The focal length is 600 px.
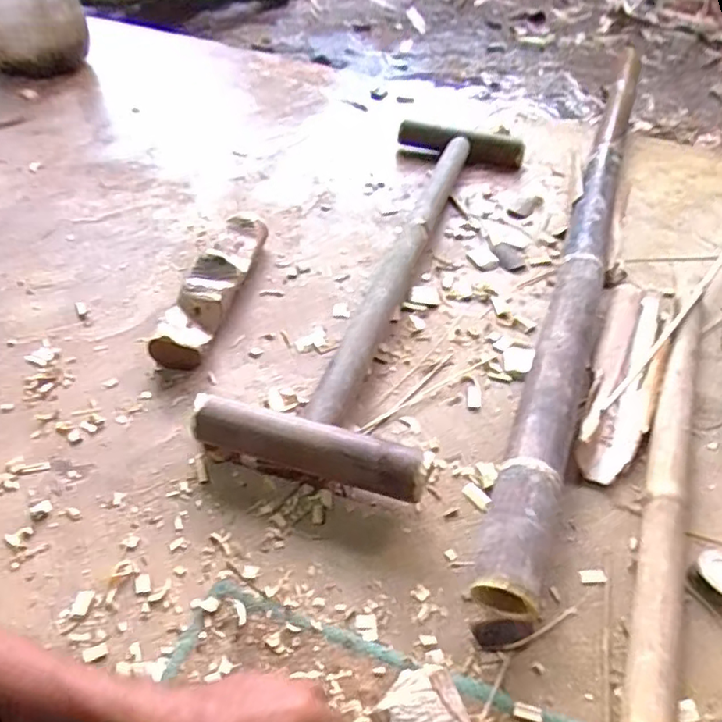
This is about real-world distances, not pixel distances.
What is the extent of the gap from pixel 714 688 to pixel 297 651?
369mm

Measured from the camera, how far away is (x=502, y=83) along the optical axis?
1.955 metres

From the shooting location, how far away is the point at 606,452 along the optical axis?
27.17 inches

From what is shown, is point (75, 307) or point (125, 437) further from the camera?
point (75, 307)

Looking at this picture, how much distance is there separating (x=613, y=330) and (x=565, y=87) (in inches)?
54.43

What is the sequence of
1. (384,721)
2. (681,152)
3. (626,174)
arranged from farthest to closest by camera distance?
(681,152) → (626,174) → (384,721)

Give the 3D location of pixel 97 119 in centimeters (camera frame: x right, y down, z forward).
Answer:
(-63.3, -58.1, 143.7)

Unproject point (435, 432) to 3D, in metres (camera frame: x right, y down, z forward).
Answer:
(0.090, 0.085, 0.719)

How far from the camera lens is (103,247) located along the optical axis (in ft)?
3.060

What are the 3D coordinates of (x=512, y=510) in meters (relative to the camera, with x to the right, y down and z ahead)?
(0.143, 0.141, 0.569)

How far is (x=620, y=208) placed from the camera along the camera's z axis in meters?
1.045

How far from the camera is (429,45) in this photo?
2.083 m

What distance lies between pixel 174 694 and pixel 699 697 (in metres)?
0.448

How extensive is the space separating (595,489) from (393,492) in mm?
231

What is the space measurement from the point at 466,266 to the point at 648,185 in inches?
18.22

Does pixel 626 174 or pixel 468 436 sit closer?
pixel 468 436

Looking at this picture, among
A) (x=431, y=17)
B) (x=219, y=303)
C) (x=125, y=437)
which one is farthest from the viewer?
(x=431, y=17)

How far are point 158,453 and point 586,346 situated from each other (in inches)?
21.13

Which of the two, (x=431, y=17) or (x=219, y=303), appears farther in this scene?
(x=431, y=17)

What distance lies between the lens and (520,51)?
6.766 feet

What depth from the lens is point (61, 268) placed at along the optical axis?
2.956 ft

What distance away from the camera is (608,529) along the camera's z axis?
639 mm

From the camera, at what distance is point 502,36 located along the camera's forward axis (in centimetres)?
217.6
